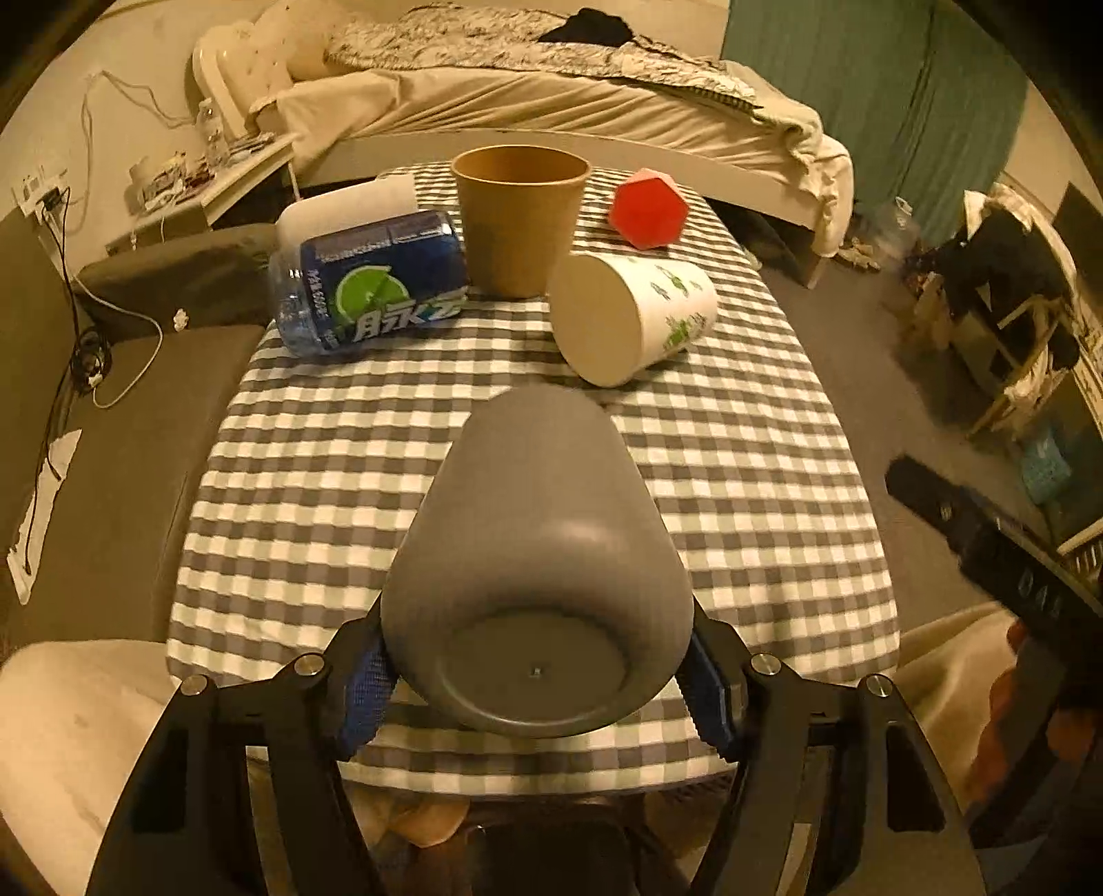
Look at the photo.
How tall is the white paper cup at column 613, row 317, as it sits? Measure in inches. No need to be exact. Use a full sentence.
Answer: As it sits, the white paper cup at column 613, row 317 is 3 inches tall.
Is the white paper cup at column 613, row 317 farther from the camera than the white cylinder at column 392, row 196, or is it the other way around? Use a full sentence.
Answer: In terms of distance to the camera, between the white paper cup at column 613, row 317 and the white cylinder at column 392, row 196 the larger belongs to the white cylinder.
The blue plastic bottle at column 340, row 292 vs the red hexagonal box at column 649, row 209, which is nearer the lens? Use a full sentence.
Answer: From the camera's viewpoint, the closer of the blue plastic bottle at column 340, row 292 and the red hexagonal box at column 649, row 209 is the blue plastic bottle.
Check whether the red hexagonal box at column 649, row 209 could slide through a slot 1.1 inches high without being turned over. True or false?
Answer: False.
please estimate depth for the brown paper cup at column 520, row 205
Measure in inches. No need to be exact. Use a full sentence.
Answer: The z-distance from the camera to the brown paper cup at column 520, row 205 is 8 inches.
